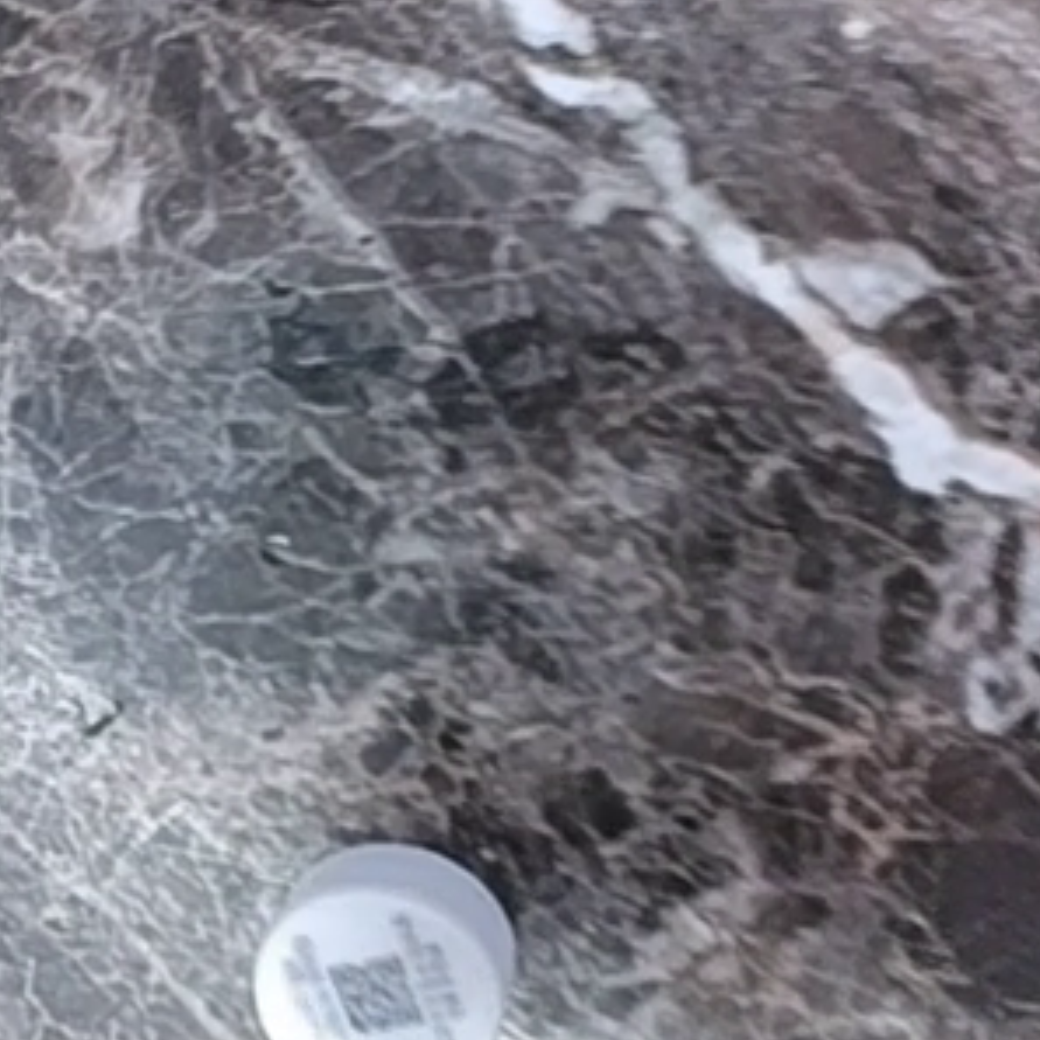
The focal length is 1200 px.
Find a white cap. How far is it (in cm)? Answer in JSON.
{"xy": [390, 957], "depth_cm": 11.2}
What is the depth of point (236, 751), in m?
0.122
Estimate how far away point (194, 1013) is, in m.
0.128
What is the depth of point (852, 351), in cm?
10.9
